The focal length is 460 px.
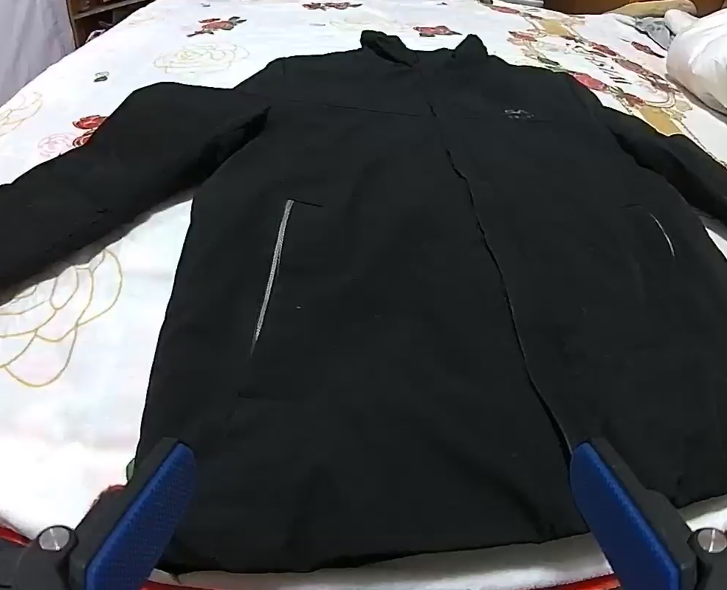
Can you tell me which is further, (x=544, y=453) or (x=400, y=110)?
(x=400, y=110)

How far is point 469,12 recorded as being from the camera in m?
1.046

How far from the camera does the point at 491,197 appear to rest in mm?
376

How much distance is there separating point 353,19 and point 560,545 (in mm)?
1063

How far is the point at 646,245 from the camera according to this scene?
1.137 ft

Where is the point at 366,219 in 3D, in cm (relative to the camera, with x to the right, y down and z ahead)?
(0.2, -6.0, 35.6)

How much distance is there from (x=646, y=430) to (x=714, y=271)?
0.732ft

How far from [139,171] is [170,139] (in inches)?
1.82

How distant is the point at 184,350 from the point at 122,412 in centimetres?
6.6

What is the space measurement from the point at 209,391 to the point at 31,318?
0.202 metres

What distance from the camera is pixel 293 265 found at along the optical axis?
0.328 metres

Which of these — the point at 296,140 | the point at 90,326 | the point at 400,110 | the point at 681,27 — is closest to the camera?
the point at 90,326

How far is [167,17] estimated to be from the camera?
35.94 inches

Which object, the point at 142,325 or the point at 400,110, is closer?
the point at 142,325

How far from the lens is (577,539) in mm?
215

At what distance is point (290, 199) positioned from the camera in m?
0.373

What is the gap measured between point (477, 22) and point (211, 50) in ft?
2.142

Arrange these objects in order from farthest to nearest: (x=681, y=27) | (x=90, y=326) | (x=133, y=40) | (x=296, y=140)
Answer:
(x=681, y=27)
(x=133, y=40)
(x=296, y=140)
(x=90, y=326)

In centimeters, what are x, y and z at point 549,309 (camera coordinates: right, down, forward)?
(12.6, 0.9, 29.0)

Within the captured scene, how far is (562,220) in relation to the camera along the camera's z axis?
1.176 ft

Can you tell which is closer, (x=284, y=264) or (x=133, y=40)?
(x=284, y=264)

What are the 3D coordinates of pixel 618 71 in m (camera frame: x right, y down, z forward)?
(0.559, -0.506, 0.806)

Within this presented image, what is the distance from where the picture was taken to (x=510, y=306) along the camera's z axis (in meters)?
0.292
